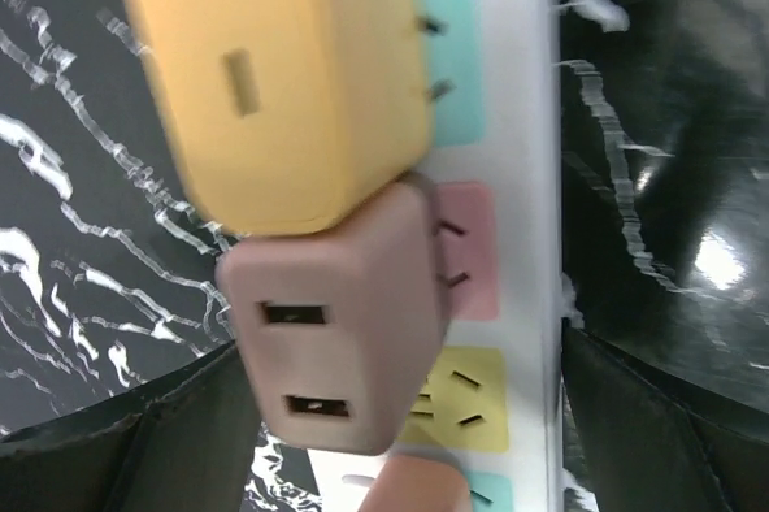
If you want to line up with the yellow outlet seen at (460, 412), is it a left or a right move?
right
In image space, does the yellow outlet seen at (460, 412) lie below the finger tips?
yes
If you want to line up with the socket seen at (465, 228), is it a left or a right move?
right
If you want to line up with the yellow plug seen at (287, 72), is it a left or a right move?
left
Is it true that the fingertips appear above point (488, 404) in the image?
yes
